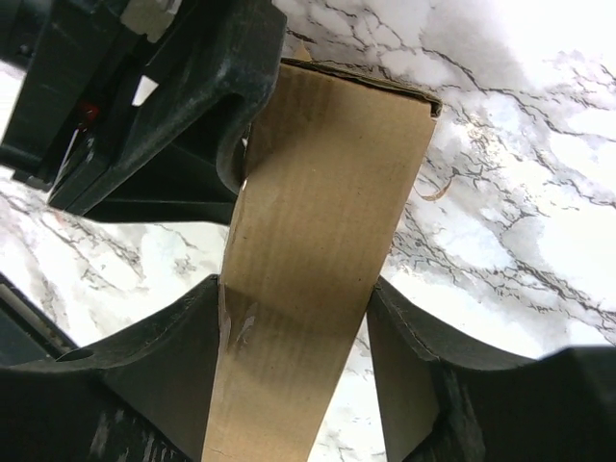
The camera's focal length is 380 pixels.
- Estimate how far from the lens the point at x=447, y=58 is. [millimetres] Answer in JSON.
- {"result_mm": 182}
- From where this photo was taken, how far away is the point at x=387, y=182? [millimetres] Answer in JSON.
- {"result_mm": 113}
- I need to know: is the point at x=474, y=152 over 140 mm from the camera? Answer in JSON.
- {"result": true}
